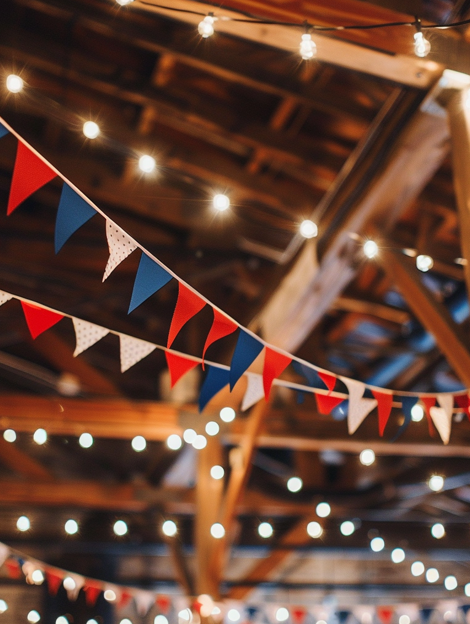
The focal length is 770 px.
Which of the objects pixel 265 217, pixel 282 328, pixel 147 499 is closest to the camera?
pixel 282 328

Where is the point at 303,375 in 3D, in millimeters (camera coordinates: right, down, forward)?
(303, 280, 3400)

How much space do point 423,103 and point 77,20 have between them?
197 cm

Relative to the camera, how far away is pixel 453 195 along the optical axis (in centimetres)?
493

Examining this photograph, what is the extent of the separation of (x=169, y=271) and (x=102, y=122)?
2664 millimetres

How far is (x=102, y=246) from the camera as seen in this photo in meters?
5.70

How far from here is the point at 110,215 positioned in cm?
582

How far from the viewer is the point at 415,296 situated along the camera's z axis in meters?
3.45

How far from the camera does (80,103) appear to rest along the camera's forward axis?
4.96 m

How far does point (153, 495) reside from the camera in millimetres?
6324

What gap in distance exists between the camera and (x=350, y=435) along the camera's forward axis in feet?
17.9

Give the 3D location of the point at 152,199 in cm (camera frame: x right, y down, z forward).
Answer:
(-58, -79, 546)

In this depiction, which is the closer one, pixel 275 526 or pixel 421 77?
pixel 421 77

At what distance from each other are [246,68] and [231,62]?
0.09m

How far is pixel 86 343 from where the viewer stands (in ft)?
9.97

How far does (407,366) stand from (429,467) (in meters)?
1.08

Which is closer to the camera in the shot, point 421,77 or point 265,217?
point 421,77

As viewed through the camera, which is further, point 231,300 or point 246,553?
point 246,553

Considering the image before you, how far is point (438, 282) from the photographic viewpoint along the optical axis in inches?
217

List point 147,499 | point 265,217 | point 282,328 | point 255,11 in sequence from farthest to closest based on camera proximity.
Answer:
point 147,499
point 265,217
point 282,328
point 255,11

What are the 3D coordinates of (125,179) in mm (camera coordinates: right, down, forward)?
(-761, -921, 5355)

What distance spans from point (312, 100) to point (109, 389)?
3135 millimetres

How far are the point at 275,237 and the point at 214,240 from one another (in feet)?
1.60
